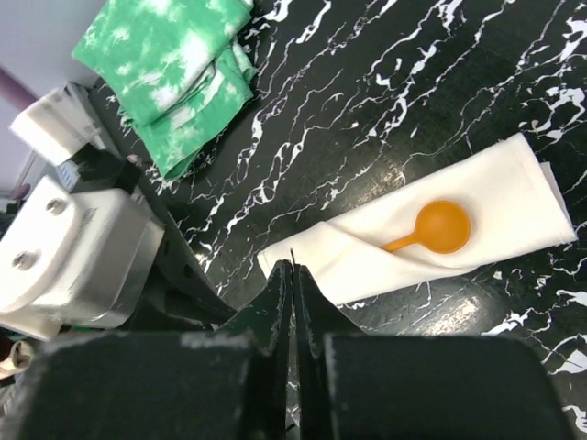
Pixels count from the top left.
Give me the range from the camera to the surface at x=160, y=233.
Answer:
Roughly 18 centimetres.
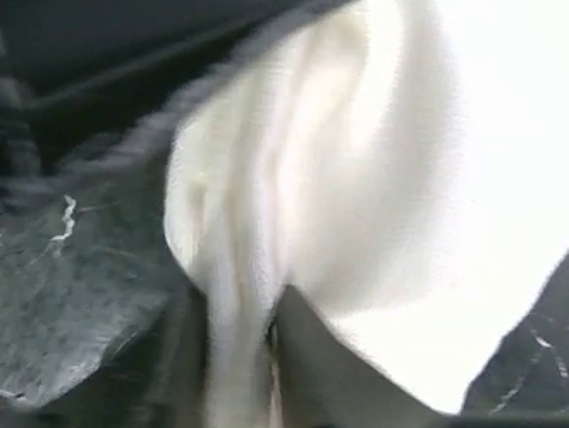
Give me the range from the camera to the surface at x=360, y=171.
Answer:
Roughly 14 centimetres.
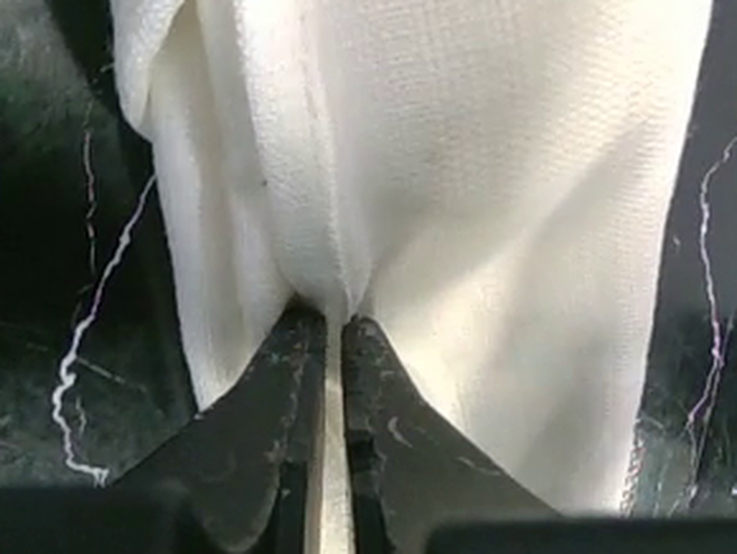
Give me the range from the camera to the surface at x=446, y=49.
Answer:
Roughly 13 centimetres.
